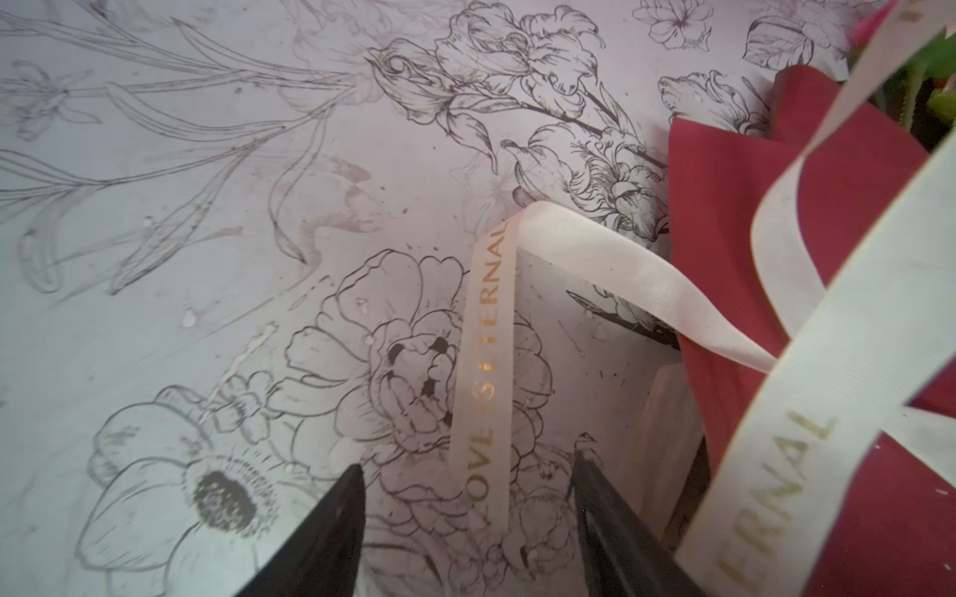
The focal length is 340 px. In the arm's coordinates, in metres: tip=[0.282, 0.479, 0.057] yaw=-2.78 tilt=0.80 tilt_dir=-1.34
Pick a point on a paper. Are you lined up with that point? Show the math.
Paper: at (264, 164)
Going straight down, the gripper lands at: (451, 461)
Gap right in the image ≈ -0.087 m
Gap up in the image ≈ 0.120 m
Image right, in the arm's axes = (cos(yaw), sin(yaw)) = (cos(-2.78), sin(-2.78)) = (-0.935, -0.354)
Image up, in the arm's axes = (-sin(yaw), cos(yaw)) = (0.354, -0.935)
Move = gap right · image right + gap up · image up = -0.087 · (-0.935, -0.354) + 0.120 · (0.354, -0.935) = (0.124, -0.081) m
Goal = tip + move = (0.282, 0.479) + (0.124, -0.081) = (0.406, 0.398) m
Distance to move = √(0.124² + (-0.081)²) = 0.148 m
Lined up (within 0.02 m)? 0.148 ≥ 0.02, so no
